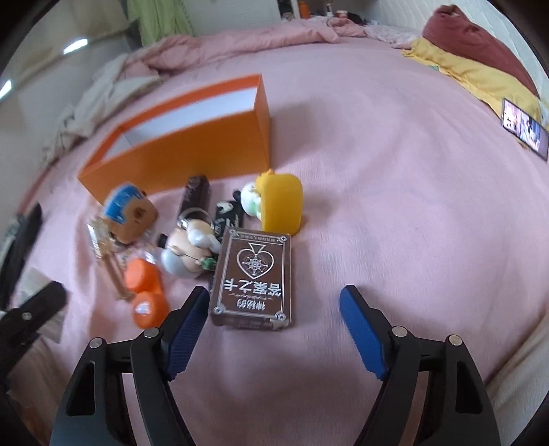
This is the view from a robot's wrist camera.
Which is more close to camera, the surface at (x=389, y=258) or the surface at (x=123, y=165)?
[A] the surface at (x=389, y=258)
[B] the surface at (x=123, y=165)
A
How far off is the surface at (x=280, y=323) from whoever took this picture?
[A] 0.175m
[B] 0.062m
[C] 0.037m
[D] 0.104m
D
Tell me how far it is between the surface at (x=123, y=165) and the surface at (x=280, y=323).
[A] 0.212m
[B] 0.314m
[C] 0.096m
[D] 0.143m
A
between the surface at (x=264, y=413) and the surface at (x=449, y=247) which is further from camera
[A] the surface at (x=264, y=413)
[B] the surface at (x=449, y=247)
B
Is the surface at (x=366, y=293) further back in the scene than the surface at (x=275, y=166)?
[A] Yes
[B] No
B
